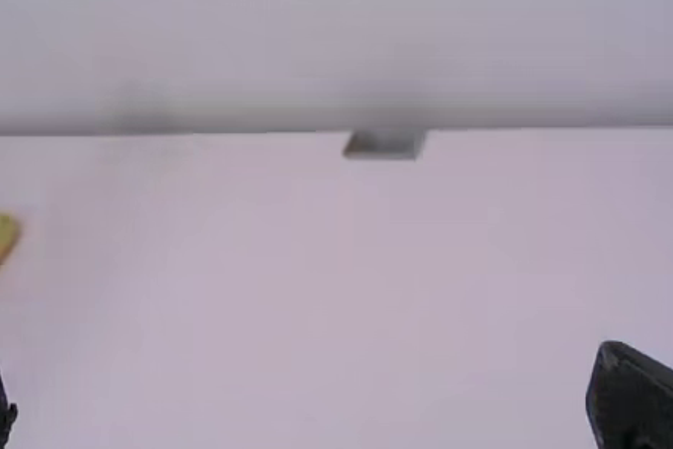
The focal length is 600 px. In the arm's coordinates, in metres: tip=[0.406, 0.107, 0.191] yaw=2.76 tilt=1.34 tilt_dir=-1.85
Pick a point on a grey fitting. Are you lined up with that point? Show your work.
Grey fitting: at (384, 144)
Where the gripper would land if lowered straight down: below the picture
Offset right in the picture ~ -0.026 m
Offset up in the picture ~ 0.328 m
Picture right, in the arm's axes = (cos(yaw), sin(yaw)) = (cos(2.76), sin(2.76)) = (-0.928, 0.372)
Picture up, in the arm's axes = (-sin(yaw), cos(yaw)) = (-0.372, -0.928)
Move = offset right * picture right + offset up * picture up = -0.026 * (-0.928, 0.372) + 0.328 * (-0.372, -0.928) = (-0.098, -0.314) m
Goal = tip + move = (0.406, 0.107) + (-0.098, -0.314) = (0.308, -0.207) m
Distance to move = sqrt((-0.098)**2 + (-0.314)**2) = 0.329 m
Lined up (within 0.02 m)? 0.329 >= 0.02, so no
